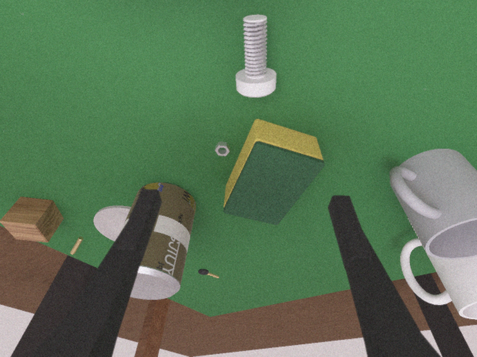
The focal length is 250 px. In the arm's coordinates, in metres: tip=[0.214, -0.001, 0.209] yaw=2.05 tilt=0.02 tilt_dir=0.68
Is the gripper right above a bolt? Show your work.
Bolt: pixel (256, 60)
Going straight down, the gripper lands at: (247, 85)
Offset right in the picture ≈ 0.005 m
Offset up in the picture ≈ 0.028 m
Picture right, in the arm's axes = (cos(yaw), sin(yaw)) = (cos(2.05), sin(2.05)) = (-0.461, 0.887)
Picture up, in the arm's axes = (-sin(yaw), cos(yaw)) = (-0.887, -0.461)
Move = offset right × picture right + offset up × picture up = 0.005 × (-0.461, 0.887) + 0.028 × (-0.887, -0.461) = (-0.027, -0.008) m
Target = tip + move = (0.214, -0.001) + (-0.027, -0.008) = (0.187, -0.009) m
Distance to move = √((-0.027)² + (-0.008)²) = 0.028 m
Lined up (within 0.02 m)? 0.028 ≥ 0.02, so no
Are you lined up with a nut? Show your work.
Nut: pixel (220, 151)
Going straight down, the gripper lands at: (247, 85)
Offset right in the picture ≈ -0.026 m
Offset up in the picture ≈ -0.069 m
Picture right, in the arm's axes = (cos(yaw), sin(yaw)) = (cos(2.05), sin(2.05)) = (-0.461, 0.887)
Picture up, in the arm's axes = (-sin(yaw), cos(yaw)) = (-0.887, -0.461)
Move = offset right × picture right + offset up × picture up = -0.026 × (-0.461, 0.887) + (-0.069) × (-0.887, -0.461) = (0.073, 0.009) m
Target = tip + move = (0.214, -0.001) + (0.073, 0.009) = (0.287, 0.008) m
Distance to move = √(0.073² + 0.009²) = 0.074 m
Lined up (within 0.02 m)? 0.074 ≥ 0.02, so no
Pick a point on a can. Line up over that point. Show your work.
Can: pixel (165, 243)
Going straight down, the gripper lands at: (247, 85)
Offset right in the picture ≈ -0.075 m
Offset up in the picture ≈ -0.123 m
Picture right, in the arm's axes = (cos(yaw), sin(yaw)) = (cos(2.05), sin(2.05)) = (-0.461, 0.887)
Picture up, in the arm's axes = (-sin(yaw), cos(yaw)) = (-0.887, -0.461)
Move = offset right × picture right + offset up × picture up = -0.075 × (-0.461, 0.887) + (-0.123) × (-0.887, -0.461) = (0.144, -0.010) m
Target = tip + move = (0.214, -0.001) + (0.144, -0.010) = (0.358, -0.011) m
Distance to move = √(0.144² + (-0.010)²) = 0.144 m
Lined up already (within 0.02 m)? 0.144 ≥ 0.02, so no
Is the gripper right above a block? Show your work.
Block: pixel (33, 219)
Going straight down, the gripper lands at: (247, 85)
Offset right in the picture ≈ -0.256 m
Offset up in the picture ≈ -0.158 m
Picture right, in the arm's axes = (cos(yaw), sin(yaw)) = (cos(2.05), sin(2.05)) = (-0.461, 0.887)
Picture up, in the arm's axes = (-sin(yaw), cos(yaw)) = (-0.887, -0.461)
Move = offset right × picture right + offset up × picture up = -0.256 × (-0.461, 0.887) + (-0.158) × (-0.887, -0.461) = (0.258, -0.154) m
Target = tip + move = (0.214, -0.001) + (0.258, -0.154) = (0.472, -0.155) m
Distance to move = √(0.258² + (-0.154)²) = 0.300 m
Lined up (within 0.02 m)? 0.300 ≥ 0.02, so no
